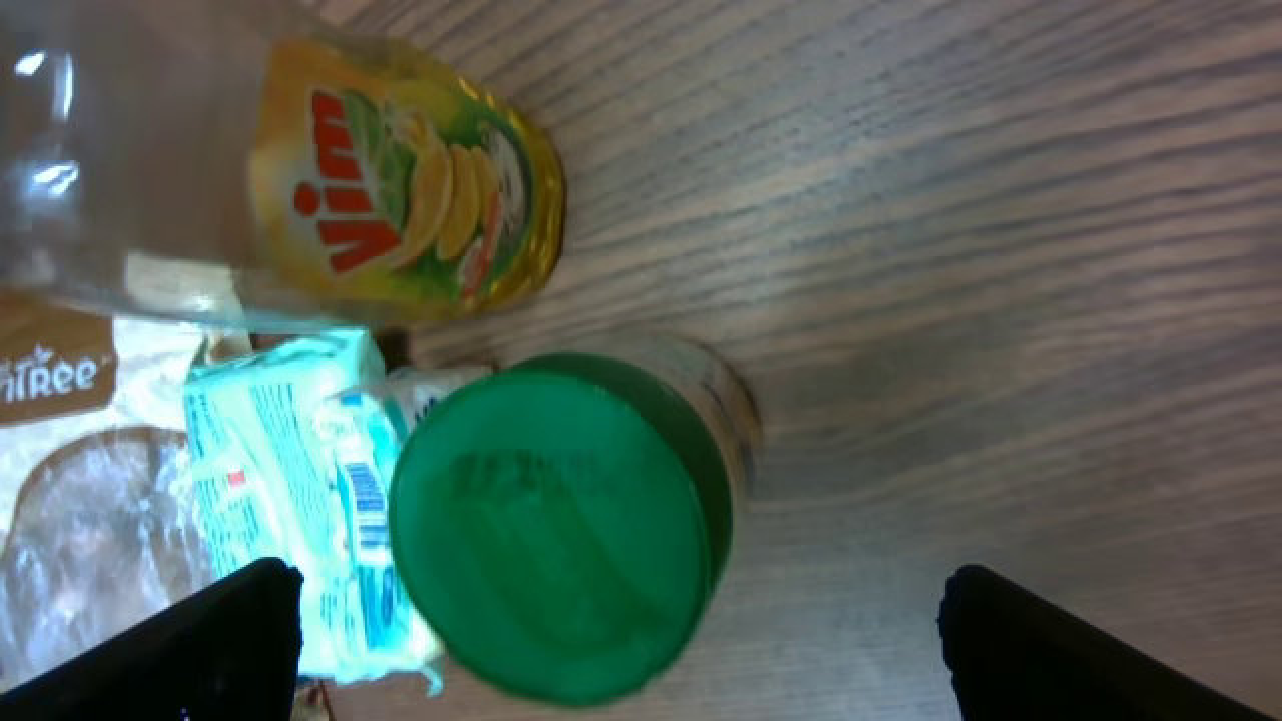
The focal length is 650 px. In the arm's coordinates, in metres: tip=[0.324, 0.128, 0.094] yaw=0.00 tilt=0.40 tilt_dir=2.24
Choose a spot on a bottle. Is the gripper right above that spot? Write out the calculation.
Bottle: pixel (269, 181)
Where the gripper would land: (663, 544)
Gap right in the image ≈ -0.057 m
Gap up in the image ≈ 0.060 m
Image right, in the arm's axes = (cos(yaw), sin(yaw)) = (cos(0.00), sin(0.00)) = (1.000, 0.000)
Image up, in the arm's axes = (-sin(yaw), cos(yaw)) = (0.000, 1.000)
Move = gap right · image right + gap up · image up = -0.057 · (1.000, 0.000) + 0.060 · (0.000, 1.000) = (-0.057, 0.060) m
Target = tip + move = (0.324, 0.128) + (-0.057, 0.060) = (0.267, 0.188) m
Distance to move = √((-0.057)² + 0.060²) = 0.083 m
Lined up (within 0.02 m)? 0.083 ≥ 0.02, so no
